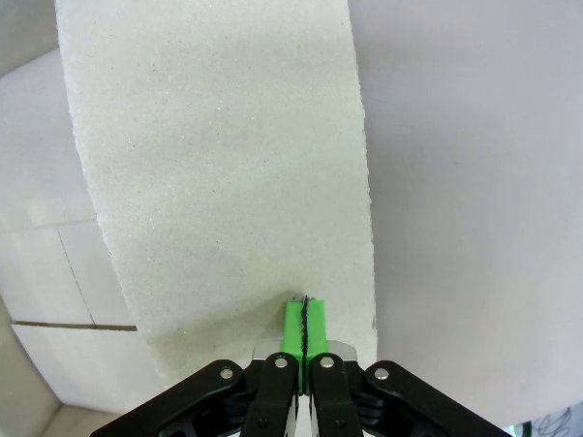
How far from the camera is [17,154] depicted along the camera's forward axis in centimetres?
20.9

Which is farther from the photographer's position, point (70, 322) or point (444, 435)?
point (70, 322)

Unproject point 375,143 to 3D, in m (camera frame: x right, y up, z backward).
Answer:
(0.049, 0.043, -0.197)

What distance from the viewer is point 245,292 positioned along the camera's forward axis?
15.3cm

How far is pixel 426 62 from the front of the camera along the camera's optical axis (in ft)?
0.584

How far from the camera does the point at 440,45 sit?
0.570 ft

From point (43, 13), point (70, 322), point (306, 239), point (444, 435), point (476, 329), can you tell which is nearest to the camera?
point (444, 435)

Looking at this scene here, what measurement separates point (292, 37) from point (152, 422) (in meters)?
0.139

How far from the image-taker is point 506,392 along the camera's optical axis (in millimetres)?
260

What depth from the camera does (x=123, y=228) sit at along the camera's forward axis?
0.134m

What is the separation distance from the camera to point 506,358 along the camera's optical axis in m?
0.245

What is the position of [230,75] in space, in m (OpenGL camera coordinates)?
(-0.023, 0.055, -0.126)

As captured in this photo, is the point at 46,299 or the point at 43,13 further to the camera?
the point at 46,299

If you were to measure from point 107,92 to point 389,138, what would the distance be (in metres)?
0.150

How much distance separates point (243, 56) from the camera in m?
0.124

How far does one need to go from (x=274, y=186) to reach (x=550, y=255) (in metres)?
0.216

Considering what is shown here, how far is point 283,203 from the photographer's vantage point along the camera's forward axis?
5.68 inches

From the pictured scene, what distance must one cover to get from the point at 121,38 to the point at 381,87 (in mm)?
137

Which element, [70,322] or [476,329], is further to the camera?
[70,322]

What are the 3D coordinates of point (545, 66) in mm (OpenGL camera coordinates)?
(164, 99, -168)

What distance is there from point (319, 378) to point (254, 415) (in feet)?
0.075

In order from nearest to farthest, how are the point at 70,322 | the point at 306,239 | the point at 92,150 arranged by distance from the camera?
1. the point at 92,150
2. the point at 306,239
3. the point at 70,322

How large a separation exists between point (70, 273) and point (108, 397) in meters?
0.146
